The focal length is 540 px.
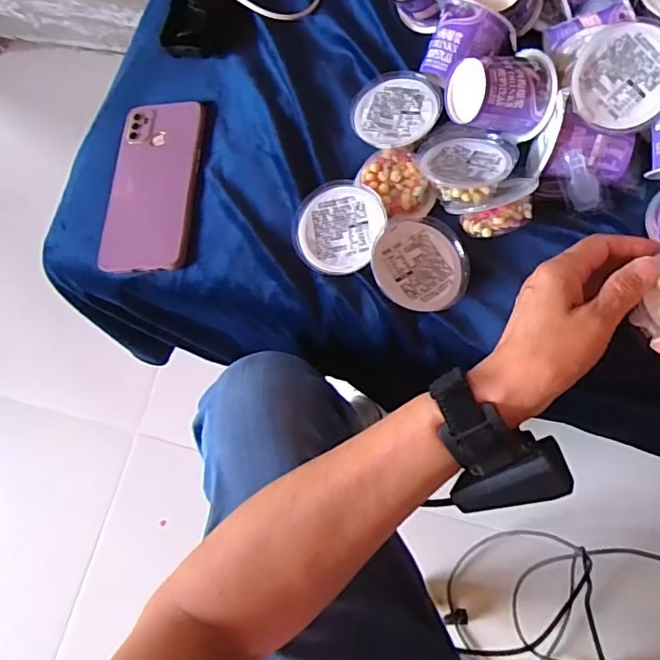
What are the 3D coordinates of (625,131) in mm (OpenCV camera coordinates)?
(210, -142, 355)

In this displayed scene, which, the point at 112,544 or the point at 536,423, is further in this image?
the point at 112,544

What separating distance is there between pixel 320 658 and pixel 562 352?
264 mm

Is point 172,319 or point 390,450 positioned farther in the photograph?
point 172,319

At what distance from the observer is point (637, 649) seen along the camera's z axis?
0.735m

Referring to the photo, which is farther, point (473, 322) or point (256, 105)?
point (256, 105)

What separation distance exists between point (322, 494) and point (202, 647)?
9.4cm

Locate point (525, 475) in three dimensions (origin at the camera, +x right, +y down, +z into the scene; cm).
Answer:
(11.6, 8.3, 32.8)

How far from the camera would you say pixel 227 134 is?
1.568 ft

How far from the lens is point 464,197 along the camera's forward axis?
390 mm

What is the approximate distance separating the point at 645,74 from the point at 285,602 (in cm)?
40.3

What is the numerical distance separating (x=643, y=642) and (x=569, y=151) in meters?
0.680

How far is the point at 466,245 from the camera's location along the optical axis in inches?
15.53

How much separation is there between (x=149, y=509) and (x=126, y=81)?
69.8 centimetres

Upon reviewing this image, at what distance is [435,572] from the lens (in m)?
0.812

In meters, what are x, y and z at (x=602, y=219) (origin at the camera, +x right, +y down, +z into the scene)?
(0.212, -0.087, 0.399)

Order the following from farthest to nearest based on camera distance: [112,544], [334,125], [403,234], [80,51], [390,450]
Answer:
[80,51], [112,544], [334,125], [403,234], [390,450]

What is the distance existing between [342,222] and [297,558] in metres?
0.229

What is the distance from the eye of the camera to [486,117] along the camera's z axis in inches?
14.68

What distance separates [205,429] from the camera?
403mm

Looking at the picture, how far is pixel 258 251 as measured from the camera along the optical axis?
0.440m

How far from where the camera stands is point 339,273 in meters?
0.404

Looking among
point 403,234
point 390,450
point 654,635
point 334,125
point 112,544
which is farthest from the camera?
point 112,544
